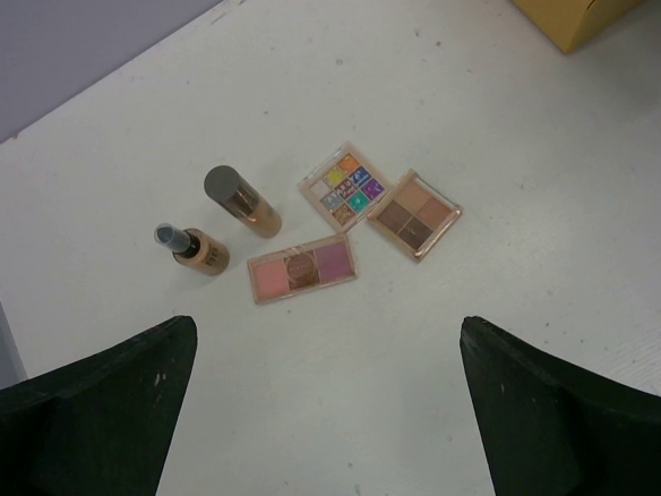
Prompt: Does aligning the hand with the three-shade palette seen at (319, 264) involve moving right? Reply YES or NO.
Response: NO

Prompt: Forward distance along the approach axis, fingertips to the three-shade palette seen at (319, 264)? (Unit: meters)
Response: 0.203

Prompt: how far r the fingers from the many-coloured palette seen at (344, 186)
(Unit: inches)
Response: 12.5

